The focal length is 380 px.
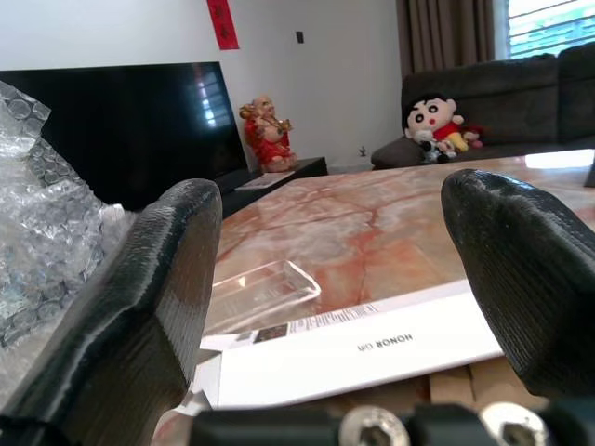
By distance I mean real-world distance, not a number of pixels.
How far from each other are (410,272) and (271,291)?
15.7 cm

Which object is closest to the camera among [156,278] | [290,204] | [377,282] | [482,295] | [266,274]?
[156,278]

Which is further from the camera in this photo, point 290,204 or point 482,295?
point 290,204

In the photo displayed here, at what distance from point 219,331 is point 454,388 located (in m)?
0.22

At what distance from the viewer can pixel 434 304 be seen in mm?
298

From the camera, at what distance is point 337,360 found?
0.26 metres

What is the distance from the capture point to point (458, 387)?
0.24 metres

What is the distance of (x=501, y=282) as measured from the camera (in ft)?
0.25

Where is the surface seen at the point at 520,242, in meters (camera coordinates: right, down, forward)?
(0.041, 0.004, 0.067)

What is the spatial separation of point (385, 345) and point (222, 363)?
120 millimetres

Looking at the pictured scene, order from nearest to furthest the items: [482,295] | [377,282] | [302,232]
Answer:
[482,295] → [377,282] → [302,232]

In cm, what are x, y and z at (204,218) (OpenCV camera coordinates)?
(-1.9, 0.0, 8.0)

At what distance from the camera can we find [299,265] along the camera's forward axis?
491mm

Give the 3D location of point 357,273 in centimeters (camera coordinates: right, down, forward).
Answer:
(7.2, 6.5, 43.4)

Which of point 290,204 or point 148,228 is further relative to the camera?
point 290,204

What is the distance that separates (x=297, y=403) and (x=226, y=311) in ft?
0.63

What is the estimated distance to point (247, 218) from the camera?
76.3cm

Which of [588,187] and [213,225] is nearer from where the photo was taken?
[213,225]

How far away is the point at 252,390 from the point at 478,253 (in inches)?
8.27

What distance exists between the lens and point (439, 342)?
0.827ft

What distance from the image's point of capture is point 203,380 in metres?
0.27

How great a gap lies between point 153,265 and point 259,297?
37.7cm

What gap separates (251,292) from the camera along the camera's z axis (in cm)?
44.3
